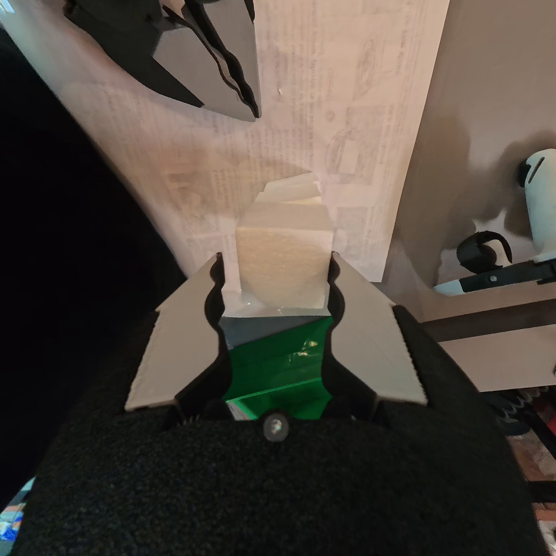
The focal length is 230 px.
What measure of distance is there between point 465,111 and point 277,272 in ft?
0.734

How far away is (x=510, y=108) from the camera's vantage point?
196 mm

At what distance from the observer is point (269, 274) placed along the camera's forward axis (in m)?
0.133

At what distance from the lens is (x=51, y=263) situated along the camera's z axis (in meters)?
0.167

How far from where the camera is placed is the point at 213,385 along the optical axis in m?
0.069

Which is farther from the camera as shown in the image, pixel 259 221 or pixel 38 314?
pixel 38 314

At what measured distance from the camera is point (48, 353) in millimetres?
162

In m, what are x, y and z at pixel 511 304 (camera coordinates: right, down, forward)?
(0.303, 0.034, 0.303)

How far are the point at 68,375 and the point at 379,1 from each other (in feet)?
1.175

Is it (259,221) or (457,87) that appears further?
(457,87)

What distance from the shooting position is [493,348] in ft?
1.142

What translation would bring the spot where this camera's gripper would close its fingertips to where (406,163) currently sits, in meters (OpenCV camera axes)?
(0.124, -0.096, 0.072)

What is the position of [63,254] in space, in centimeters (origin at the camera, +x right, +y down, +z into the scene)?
(-16.1, -1.8, 17.6)

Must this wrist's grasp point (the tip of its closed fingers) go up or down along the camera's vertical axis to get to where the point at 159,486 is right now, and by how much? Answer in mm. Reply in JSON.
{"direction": "down", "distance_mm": 52}

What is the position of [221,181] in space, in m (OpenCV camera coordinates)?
(-0.058, -0.099, 0.237)

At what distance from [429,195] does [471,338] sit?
0.237 meters

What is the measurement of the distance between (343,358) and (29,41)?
31.0 cm

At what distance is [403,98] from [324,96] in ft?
0.220

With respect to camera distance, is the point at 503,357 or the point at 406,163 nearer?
the point at 406,163

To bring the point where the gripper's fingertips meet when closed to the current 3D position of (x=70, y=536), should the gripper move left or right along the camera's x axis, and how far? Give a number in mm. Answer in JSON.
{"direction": "left", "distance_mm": 33}

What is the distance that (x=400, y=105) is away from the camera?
0.201 m

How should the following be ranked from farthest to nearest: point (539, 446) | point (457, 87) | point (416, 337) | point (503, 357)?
1. point (539, 446)
2. point (503, 357)
3. point (457, 87)
4. point (416, 337)

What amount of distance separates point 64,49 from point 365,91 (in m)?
0.239

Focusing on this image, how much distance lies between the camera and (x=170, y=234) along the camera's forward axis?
270 mm

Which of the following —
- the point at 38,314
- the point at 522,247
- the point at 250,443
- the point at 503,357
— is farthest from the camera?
the point at 503,357

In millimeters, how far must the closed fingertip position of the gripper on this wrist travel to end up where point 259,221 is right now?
33

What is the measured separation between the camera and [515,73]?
18.5 centimetres
